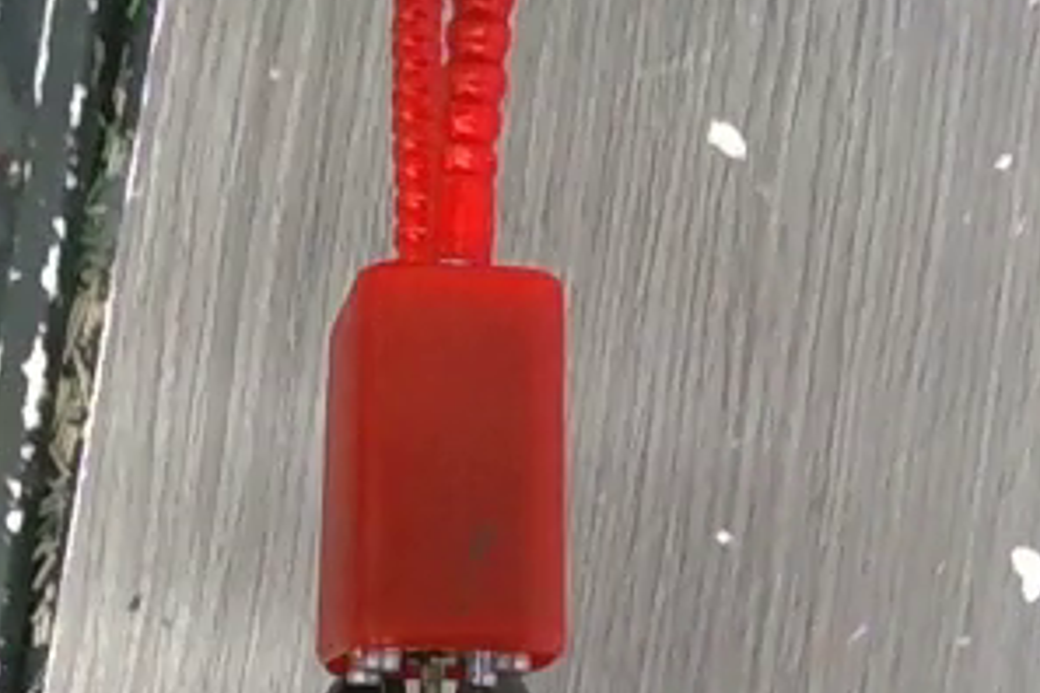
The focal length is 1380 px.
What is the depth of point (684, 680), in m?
0.275
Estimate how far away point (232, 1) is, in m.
0.271
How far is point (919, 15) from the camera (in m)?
0.277
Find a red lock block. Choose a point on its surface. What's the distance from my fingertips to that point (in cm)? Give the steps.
Where the fingertips would meet: at (430, 684), depth ≈ 14.9 cm
Red lock block: at (442, 488), depth ≈ 10.2 cm
Ahead = object depth - fingertip depth = 10.2 - 14.9 = -4.7 cm
Right of the fingertips ≈ 0.2 cm
Down from the fingertips ≈ -2.0 cm
Total distance = sqrt(ahead^2 + right^2 + down^2) = sqrt((-4.7)^2 + 0.2^2 + (-2.0)^2) = 5.1 cm
